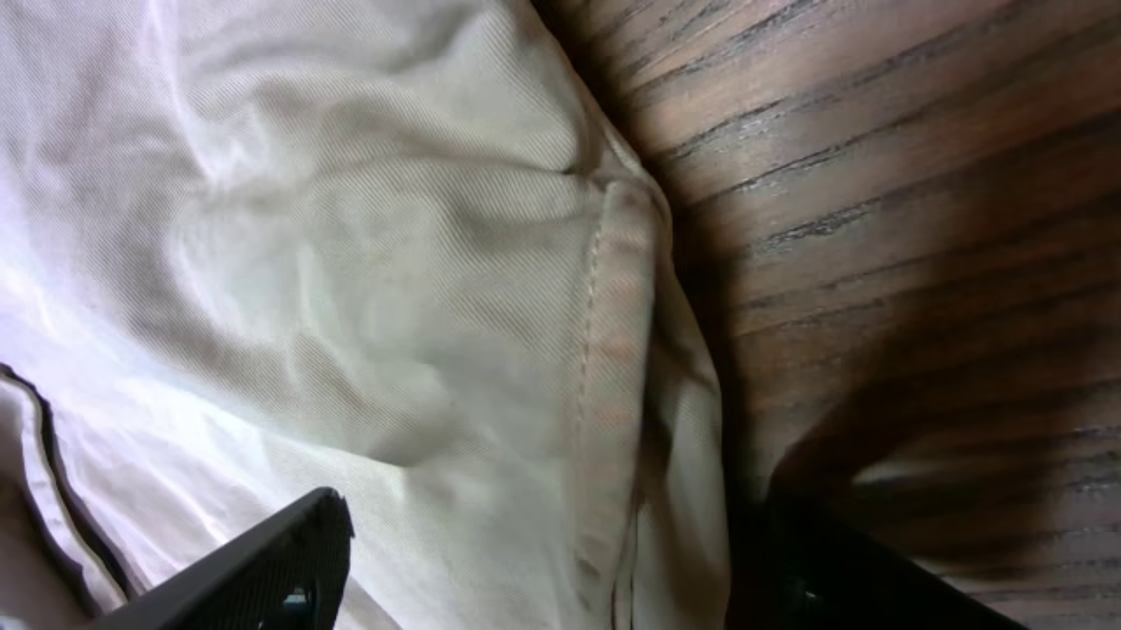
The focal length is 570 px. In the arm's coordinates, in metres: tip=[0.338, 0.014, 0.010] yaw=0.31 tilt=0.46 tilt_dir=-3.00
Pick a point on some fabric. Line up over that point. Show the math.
Fabric: pixel (340, 291)
Going straight down, the gripper lands at: (575, 492)
Gap right in the picture ≈ -0.059 m
Gap up in the picture ≈ 0.027 m
Picture right, in the arm's axes = (cos(yaw), sin(yaw)) = (cos(0.31), sin(0.31)) = (0.952, 0.305)
Picture up, in the arm's axes = (-sin(yaw), cos(yaw)) = (-0.305, 0.952)
Move = gap right · picture right + gap up · picture up = -0.059 · (0.952, 0.305) + 0.027 · (-0.305, 0.952) = (-0.064, 0.008) m
New position = tip + move = (0.338, 0.014) + (-0.064, 0.008) = (0.274, 0.022) m
Length of the move = √((-0.064)² + 0.008²) = 0.064 m
Lined up to begin with (within 0.02 m)? 0.064 ≥ 0.02, so no
